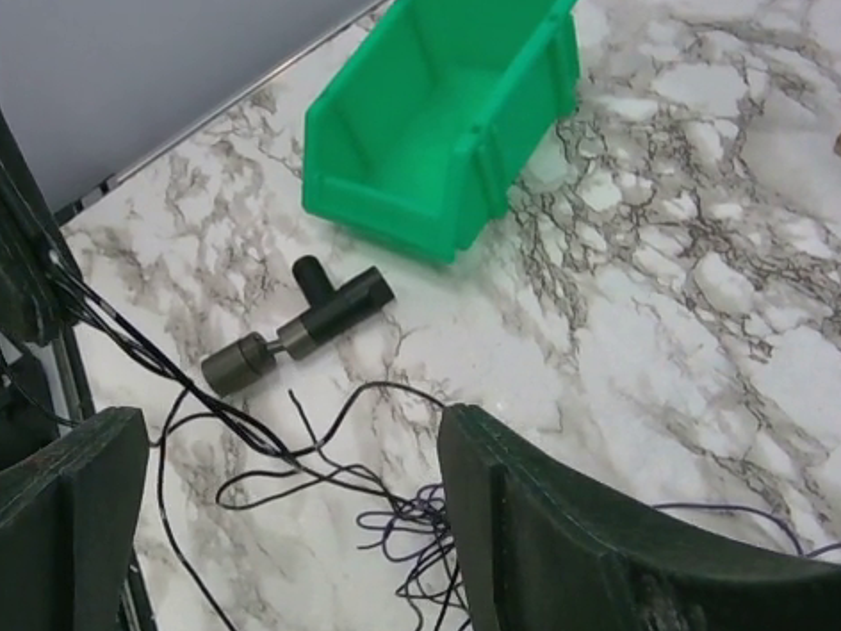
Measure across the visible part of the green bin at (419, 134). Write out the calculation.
Real span ≈ 12.9 cm
Edge pixels: (365, 41), (530, 152)
Apparent span = sqrt((530 - 365)^2 + (152 - 41)^2) = 199 px
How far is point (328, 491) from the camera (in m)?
0.399
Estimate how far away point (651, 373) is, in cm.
36.0
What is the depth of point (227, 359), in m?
0.439
